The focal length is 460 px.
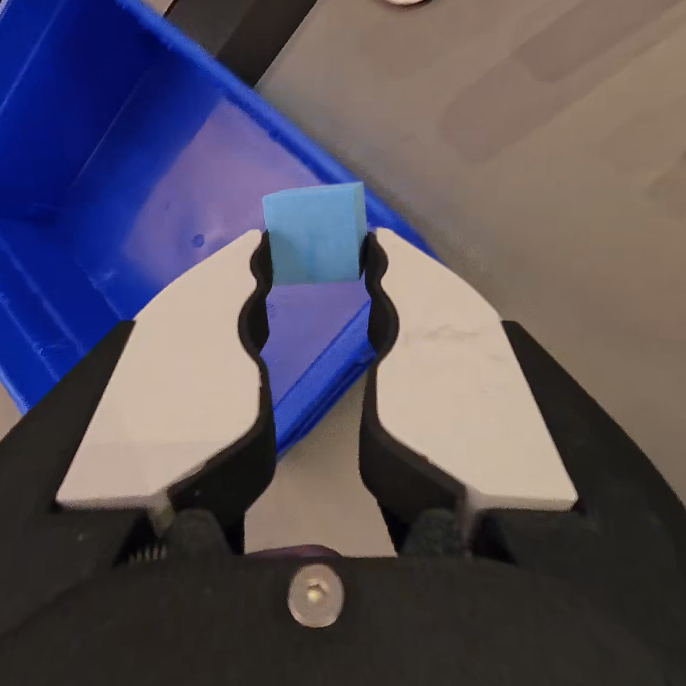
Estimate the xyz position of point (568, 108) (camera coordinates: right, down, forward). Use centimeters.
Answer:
(13.5, -14.3, 26.6)

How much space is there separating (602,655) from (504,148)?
0.286 m

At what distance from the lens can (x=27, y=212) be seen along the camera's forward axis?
1.150ft

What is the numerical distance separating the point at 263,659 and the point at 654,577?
0.150 ft

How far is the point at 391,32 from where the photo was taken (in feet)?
0.963

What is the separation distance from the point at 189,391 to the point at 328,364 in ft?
0.566

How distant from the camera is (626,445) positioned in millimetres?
74

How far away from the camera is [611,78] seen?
257mm

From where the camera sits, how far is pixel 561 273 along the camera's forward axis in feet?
0.913

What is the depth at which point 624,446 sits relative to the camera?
74 mm

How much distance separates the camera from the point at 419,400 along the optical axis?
7.9cm

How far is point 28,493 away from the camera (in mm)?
64

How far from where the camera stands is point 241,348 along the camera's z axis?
0.283ft

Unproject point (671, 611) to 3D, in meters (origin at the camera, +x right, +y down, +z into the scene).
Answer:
(0.036, 0.029, 0.058)

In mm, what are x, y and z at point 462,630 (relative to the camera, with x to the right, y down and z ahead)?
(12, 28, 52)
